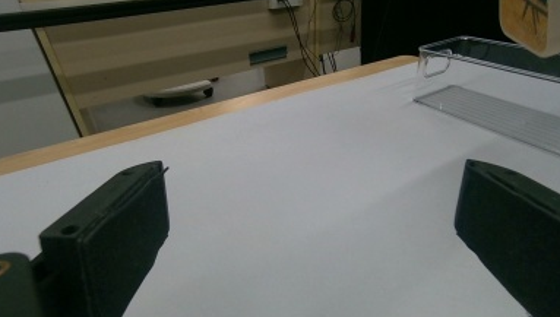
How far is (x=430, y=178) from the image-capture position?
0.970ft

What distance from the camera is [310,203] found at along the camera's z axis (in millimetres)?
276

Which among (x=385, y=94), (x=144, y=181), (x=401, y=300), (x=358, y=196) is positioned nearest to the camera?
(x=144, y=181)

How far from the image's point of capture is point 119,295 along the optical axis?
0.226 ft

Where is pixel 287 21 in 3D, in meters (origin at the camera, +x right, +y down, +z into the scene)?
(0.035, -0.670, 1.538)

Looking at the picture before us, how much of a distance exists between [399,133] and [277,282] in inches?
9.50

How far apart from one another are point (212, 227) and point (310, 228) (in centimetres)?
7.9

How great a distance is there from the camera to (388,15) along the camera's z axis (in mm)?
1365

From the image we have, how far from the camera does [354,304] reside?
195mm

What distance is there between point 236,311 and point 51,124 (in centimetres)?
136.1

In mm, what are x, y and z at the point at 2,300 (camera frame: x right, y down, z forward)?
(-42, 22, 48)

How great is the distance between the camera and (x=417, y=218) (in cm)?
25.3

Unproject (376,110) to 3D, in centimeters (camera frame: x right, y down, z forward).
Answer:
(13.0, -6.5, 42.9)

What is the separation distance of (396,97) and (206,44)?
44.97 inches

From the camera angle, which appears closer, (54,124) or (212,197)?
(212,197)

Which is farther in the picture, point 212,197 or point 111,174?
point 111,174

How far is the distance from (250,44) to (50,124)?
35.74 inches

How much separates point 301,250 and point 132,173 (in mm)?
171

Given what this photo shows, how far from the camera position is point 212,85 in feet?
7.339

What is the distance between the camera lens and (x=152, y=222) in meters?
0.084

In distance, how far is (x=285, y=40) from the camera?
5.198ft

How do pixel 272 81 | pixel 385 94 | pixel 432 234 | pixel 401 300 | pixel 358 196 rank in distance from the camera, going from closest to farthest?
pixel 401 300 → pixel 432 234 → pixel 358 196 → pixel 385 94 → pixel 272 81

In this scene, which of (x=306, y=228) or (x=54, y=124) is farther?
(x=54, y=124)
